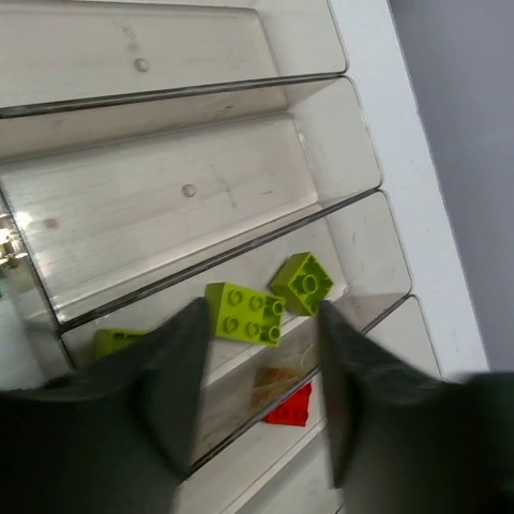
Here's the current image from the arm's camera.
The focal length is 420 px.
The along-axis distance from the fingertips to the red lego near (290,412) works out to 1.2cm.
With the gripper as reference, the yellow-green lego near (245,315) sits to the left.
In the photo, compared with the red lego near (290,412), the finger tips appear higher.
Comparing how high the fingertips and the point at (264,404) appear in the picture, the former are higher.
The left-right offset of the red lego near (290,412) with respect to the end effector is 1.4cm to the right.
